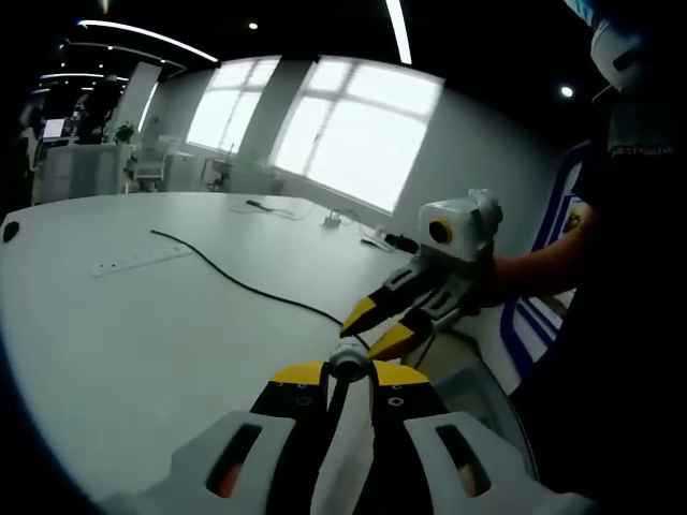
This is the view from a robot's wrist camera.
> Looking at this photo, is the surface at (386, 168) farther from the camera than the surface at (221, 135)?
nope
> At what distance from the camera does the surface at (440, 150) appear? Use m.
around 2.06 m
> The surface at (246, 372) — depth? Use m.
around 0.28 m
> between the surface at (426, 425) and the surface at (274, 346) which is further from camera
the surface at (274, 346)
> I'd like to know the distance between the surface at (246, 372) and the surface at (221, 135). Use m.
around 3.96 m
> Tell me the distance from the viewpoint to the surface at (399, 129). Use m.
around 2.19 m
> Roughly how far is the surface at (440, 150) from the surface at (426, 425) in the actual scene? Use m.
around 2.53 m
